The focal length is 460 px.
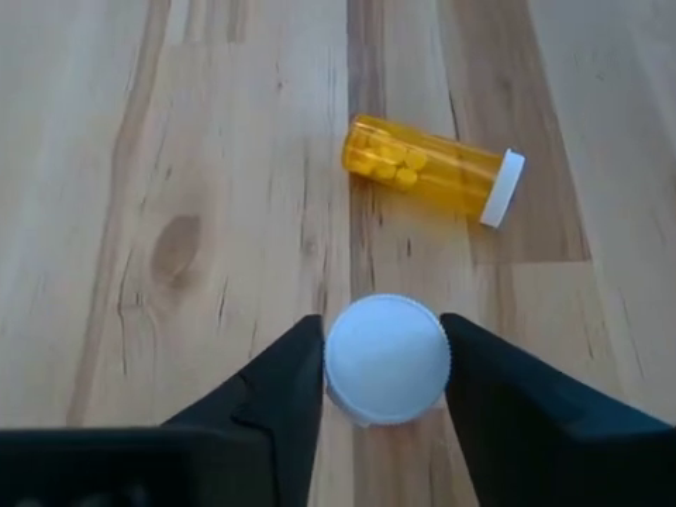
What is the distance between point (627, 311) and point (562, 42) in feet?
0.420

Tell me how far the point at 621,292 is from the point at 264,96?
0.163m

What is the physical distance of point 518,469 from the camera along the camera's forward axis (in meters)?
0.068

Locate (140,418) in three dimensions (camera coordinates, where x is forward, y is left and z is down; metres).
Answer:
(0.149, 0.064, 0.054)

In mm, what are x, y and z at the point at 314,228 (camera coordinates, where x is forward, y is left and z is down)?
(174, 9, -9)

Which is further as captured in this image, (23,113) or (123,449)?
(23,113)

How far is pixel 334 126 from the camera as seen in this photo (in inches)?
7.60

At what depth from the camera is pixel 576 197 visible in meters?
0.174

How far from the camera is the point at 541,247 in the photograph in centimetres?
16.7

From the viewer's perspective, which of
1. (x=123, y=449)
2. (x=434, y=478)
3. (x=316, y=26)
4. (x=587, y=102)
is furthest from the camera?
(x=316, y=26)

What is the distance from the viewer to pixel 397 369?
0.091 meters

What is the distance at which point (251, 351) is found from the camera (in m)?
0.157

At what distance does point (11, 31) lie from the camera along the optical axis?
0.226 m

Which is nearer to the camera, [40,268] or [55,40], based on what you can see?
[40,268]

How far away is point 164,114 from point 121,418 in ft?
0.412

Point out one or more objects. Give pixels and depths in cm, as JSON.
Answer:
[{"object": "orange bottle", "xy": [428, 168], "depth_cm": 16.7}]

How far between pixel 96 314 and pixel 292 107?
0.372ft

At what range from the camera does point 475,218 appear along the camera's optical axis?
0.172 metres
